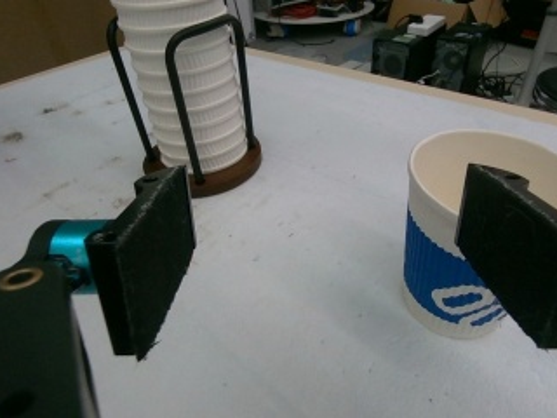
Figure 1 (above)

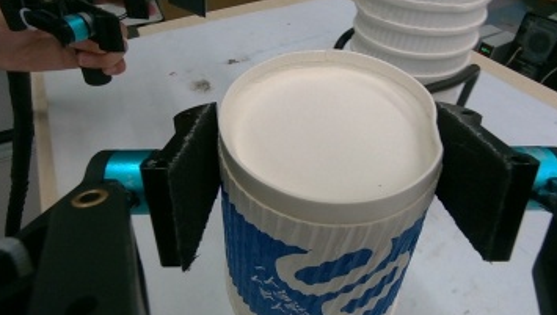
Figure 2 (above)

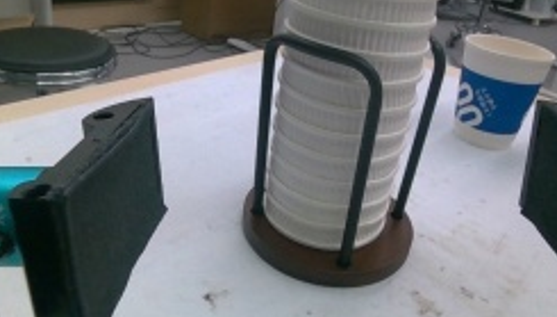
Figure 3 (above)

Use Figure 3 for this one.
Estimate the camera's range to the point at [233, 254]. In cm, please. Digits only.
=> 29.1
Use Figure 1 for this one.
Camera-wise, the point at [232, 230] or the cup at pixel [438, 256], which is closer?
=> cup at pixel [438, 256]
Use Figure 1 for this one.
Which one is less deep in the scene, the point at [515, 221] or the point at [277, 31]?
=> point at [515, 221]
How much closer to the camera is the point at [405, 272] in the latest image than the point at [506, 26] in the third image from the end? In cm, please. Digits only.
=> 212.2
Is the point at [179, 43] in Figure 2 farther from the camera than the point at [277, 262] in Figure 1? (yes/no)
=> yes
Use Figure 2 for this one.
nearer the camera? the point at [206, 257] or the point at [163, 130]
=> point at [206, 257]
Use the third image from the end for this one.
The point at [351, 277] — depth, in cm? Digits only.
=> 24.0
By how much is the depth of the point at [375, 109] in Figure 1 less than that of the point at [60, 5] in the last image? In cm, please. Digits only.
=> 209.3
